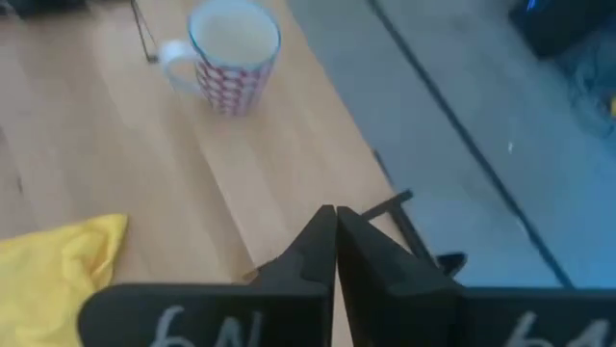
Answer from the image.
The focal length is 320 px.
The gripper needs to line up with the handle; what side-to-side move does that take (inches)? Number only. Use signs: + is left. Answer: 5.1
To aim at the red-and-white patterned mug, where should the TCP go, across and up or down (inches)? Number only. Count left and up as positive. Answer: (3.2, 2.4)
How far in front of the end effector tip, along its axis, is the red-and-white patterned mug (inches)? Number only. Answer: 8.7
Up or down, going by the wrist camera, to point the end effector at the handle? Answer: up
Distance of the handle from the lens (inches)? Number only. Answer: 11.1
